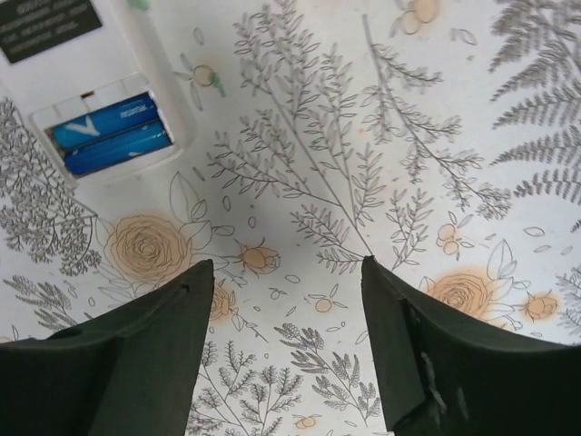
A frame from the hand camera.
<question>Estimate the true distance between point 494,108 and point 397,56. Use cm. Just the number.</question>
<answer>5.2</answer>
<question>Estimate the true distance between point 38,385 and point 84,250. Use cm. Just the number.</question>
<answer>14.2</answer>
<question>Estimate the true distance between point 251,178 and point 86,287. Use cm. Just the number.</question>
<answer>10.5</answer>
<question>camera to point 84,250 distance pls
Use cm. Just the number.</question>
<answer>17.6</answer>
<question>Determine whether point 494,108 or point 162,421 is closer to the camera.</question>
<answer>point 162,421</answer>
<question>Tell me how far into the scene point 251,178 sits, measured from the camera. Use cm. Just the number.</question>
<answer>16.7</answer>
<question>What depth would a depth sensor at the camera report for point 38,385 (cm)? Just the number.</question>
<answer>5.1</answer>
